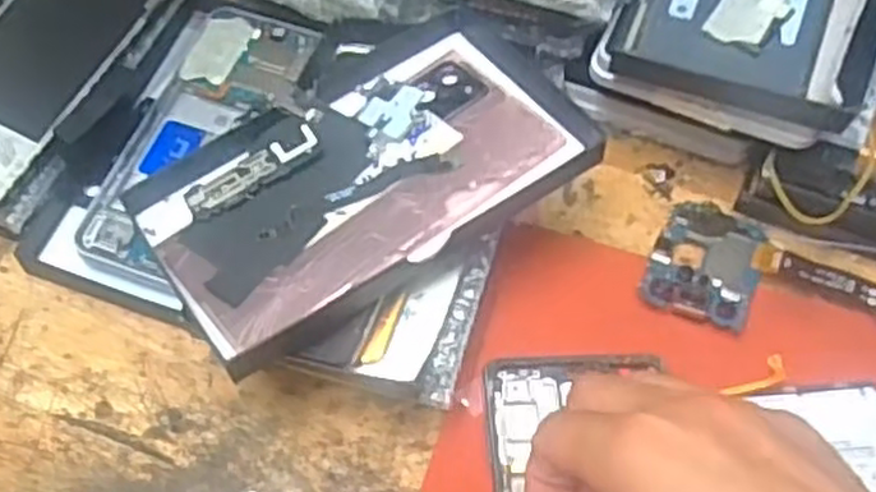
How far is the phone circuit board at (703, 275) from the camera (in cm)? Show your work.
Endpoints: (717, 206), (681, 316)
Real size ~ 5.2 cm
Size in pixels = sqrt((717 - 681)**2 + (316 - 206)**2) = 116 px
Focal length ~ 880 px
Distance from the camera = focal length * real size / size in pixels = 880 * 5.2 / 116 = 39.4 cm
